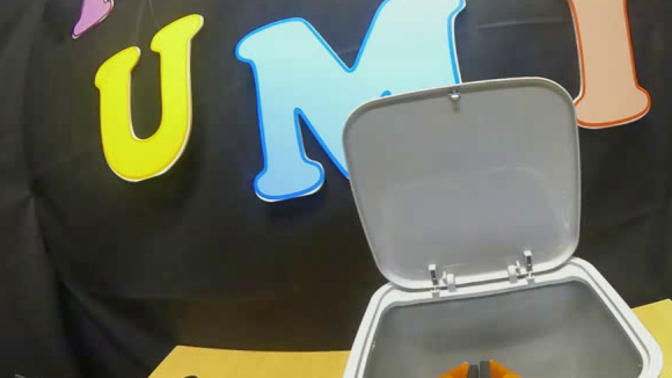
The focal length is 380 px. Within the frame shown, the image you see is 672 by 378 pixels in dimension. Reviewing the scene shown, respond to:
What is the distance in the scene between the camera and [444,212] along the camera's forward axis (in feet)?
0.994

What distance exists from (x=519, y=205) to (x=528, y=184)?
23mm

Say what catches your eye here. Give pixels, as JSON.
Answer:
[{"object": "bin", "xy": [502, 355]}]

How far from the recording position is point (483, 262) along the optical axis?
0.312 metres

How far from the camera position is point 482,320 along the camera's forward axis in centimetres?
32.7

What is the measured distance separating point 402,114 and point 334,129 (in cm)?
25.7

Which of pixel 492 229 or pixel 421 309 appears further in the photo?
pixel 421 309

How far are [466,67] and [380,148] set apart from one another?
0.894 ft

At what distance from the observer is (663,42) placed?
38.2cm

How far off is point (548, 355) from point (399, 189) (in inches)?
10.47

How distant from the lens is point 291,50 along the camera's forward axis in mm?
531

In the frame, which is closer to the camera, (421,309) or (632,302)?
(421,309)

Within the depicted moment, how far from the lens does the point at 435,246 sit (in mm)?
318

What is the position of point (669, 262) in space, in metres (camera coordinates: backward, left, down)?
(-0.455, -0.591, 0.154)

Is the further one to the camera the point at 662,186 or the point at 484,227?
the point at 662,186

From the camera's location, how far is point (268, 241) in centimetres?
62.2

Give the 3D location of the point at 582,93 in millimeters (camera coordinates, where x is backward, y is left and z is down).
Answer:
(-436, -345, -170)

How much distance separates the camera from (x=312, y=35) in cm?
52.0
